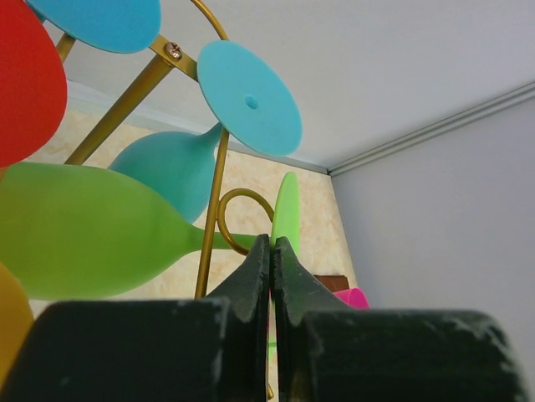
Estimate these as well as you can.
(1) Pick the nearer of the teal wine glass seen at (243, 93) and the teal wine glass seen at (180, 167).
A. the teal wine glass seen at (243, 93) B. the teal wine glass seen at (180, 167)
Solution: A. the teal wine glass seen at (243, 93)
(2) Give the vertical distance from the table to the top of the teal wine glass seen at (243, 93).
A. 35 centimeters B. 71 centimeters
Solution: A. 35 centimeters
